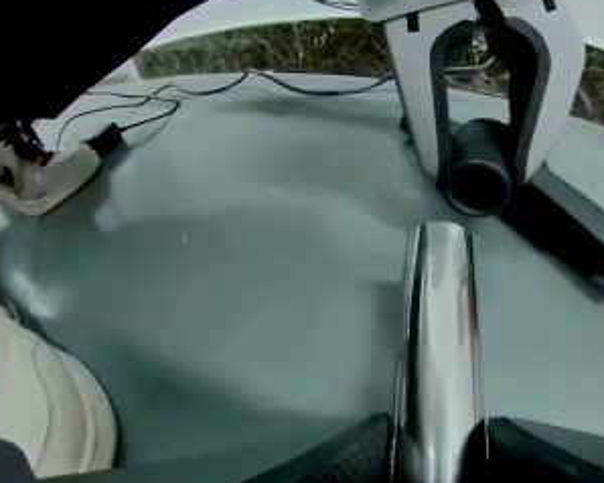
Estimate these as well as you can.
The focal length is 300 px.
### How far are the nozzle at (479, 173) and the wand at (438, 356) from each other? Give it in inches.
4.3

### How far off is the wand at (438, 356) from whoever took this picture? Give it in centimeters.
9.5

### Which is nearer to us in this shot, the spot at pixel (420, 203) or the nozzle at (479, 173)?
nozzle at (479, 173)

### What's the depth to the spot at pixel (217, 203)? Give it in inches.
12.3

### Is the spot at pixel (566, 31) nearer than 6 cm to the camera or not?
no

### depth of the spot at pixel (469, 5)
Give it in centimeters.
12.2

